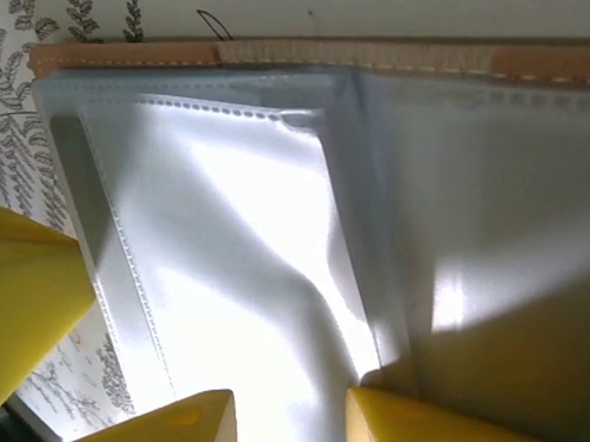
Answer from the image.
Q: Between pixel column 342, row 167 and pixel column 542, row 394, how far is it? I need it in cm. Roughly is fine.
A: The distance is about 4 cm.
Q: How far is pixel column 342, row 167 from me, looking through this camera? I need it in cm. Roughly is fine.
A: Looks like 7 cm.
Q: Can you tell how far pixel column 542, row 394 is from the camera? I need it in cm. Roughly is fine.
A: Close to 7 cm.
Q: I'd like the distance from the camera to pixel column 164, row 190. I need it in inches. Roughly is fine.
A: 4 in from the camera.
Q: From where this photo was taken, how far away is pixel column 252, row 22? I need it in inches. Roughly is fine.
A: Maybe 3 in.
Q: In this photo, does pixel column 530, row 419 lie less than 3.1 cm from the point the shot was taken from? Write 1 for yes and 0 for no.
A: 0
